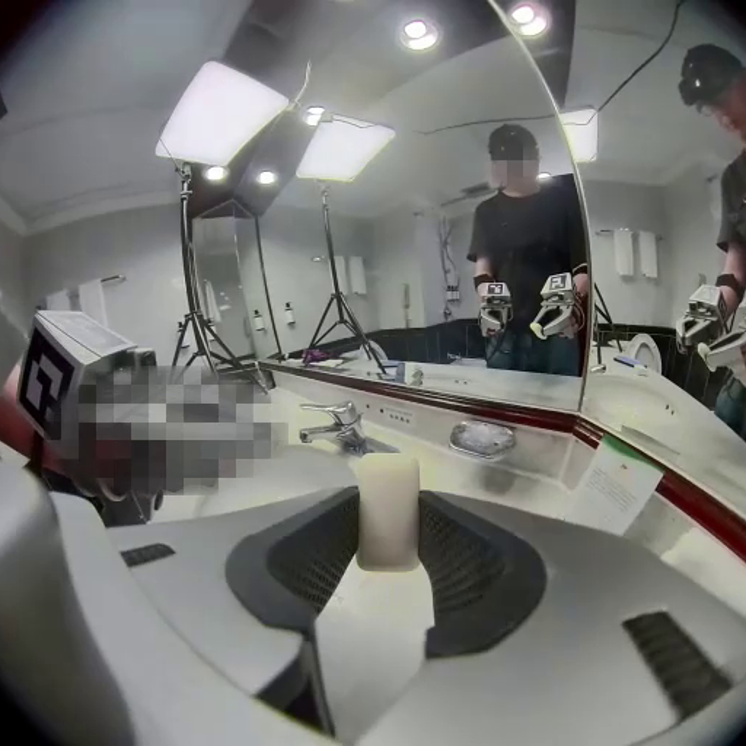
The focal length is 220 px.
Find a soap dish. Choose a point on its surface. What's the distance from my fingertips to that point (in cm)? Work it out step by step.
Where the fingertips would meet: at (378, 479), depth ≈ 10.7 cm
Soap dish: at (481, 437), depth ≈ 35.1 cm
Ahead = object depth - fingertip depth = 35.1 - 10.7 = 24.4 cm
Right of the fingertips ≈ 15.8 cm
Down from the fingertips ≈ 5.1 cm
Total distance = sqrt(ahead^2 + right^2 + down^2) = sqrt(24.4^2 + 15.8^2 + 5.1^2) = 29.5 cm
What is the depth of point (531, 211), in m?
0.619
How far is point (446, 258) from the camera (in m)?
2.217
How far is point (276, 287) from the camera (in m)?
1.492
